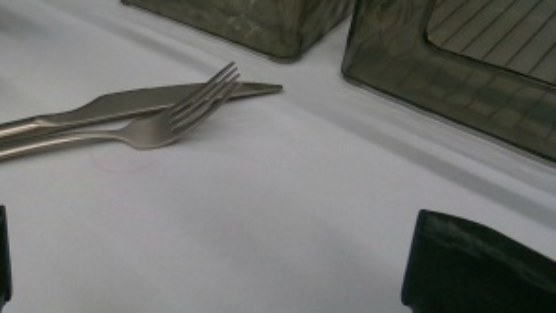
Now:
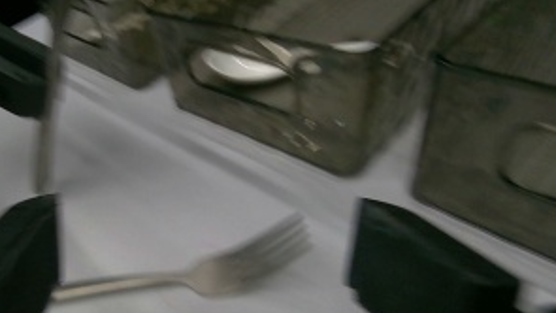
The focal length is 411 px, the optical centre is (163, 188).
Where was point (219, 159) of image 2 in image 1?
[161, 46]
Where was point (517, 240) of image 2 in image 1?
[431, 109]
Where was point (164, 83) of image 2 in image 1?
out of view
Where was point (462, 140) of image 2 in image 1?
[395, 4]
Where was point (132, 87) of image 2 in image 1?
out of view
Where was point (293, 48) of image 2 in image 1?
out of view
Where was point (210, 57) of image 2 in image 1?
out of view
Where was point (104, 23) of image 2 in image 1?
out of view
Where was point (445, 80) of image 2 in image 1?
out of view
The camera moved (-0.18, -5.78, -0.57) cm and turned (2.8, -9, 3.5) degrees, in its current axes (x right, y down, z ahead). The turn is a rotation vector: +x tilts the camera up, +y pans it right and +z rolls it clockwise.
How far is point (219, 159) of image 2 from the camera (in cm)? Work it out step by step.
Same point in image 1: (161, 46)
Lens distortion: small
Without the rotation = (161, 46) rotated by (-2.8, 9, -3.5) degrees = (217, 65)
Parallax in y = 65 - 159 = -94 px
Pixels from centre = 65 - 188 = -123 px
Depth = (focal length · move down - pixels from centre · move ahead) / parallax = (411 · (-5.78) - (-123) · (-0.57)) / (-94) = (-2375.58 - 70.11) / (-94) = -2445.69 / (-94) = 26.0 cm
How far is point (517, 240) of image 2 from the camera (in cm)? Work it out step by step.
Same point in image 1: (431, 109)
Lens distortion: small
Without the rotation = (431, 109) rotated by (-2.8, 9, -3.5) degrees = (525, 101)
Parallax in y = 101 - 240 = -139 px
Pixels from centre = 101 - 188 = -87 px
Depth = (focal length · move down - pixels from centre · move ahead) / parallax = (411 · (-5.78) - (-87) · (-0.57)) / (-139) = (-2375.58 - 49.59) / (-139) = -2425.17 / (-139) = 17.4 cm
